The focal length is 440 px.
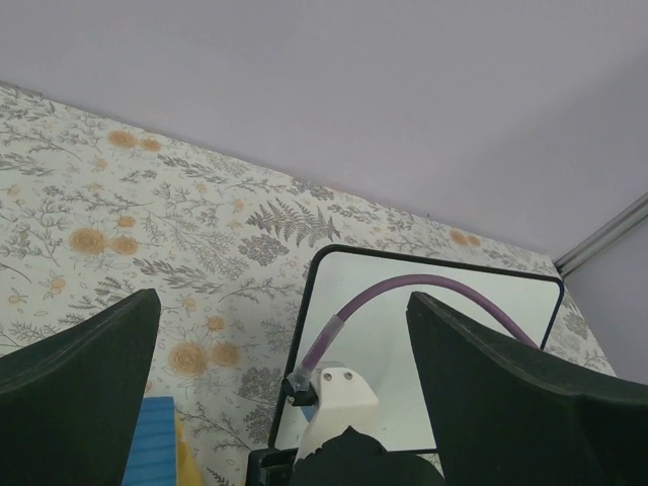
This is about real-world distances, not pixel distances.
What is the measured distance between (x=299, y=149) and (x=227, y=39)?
7.95 inches

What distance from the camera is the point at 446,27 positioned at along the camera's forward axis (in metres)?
0.595

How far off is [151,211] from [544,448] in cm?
55.2

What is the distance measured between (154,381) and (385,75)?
0.505 m

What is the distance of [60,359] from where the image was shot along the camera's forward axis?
0.083m

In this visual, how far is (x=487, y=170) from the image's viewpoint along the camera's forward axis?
782 mm

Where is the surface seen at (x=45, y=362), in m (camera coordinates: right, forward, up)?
(-0.055, 0.081, -0.024)

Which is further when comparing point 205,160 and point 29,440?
point 205,160

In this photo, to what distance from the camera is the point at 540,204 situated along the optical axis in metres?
0.852

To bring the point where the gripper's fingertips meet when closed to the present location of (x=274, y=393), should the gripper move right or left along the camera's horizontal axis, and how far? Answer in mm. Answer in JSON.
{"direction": "left", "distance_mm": 40}

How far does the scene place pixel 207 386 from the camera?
1.428ft

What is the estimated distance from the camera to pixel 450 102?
2.227 feet

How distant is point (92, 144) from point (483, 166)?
2.056 feet

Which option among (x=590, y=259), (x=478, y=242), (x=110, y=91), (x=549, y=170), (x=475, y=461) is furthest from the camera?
(x=590, y=259)

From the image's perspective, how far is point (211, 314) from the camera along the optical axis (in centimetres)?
49.4

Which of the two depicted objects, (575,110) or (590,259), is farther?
(590,259)

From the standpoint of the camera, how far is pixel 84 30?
0.547 m

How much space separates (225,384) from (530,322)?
0.331m

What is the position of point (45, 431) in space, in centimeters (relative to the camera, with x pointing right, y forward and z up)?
(-5.1, 7.5, -3.5)

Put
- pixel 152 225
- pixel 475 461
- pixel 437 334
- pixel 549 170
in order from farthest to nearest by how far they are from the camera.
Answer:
pixel 549 170 > pixel 152 225 > pixel 437 334 > pixel 475 461

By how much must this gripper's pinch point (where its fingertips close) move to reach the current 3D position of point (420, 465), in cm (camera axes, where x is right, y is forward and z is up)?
(5.4, 3.5, -7.3)

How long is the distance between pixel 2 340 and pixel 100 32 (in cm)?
40.7

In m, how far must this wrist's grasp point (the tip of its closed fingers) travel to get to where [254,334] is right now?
0.371

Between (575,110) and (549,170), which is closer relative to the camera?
(575,110)

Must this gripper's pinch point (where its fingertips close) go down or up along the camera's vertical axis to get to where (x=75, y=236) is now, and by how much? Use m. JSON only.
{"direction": "up", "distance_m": 0.028}

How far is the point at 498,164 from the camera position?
775mm

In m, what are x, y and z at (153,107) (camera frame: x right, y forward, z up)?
(-0.256, 0.634, 0.202)
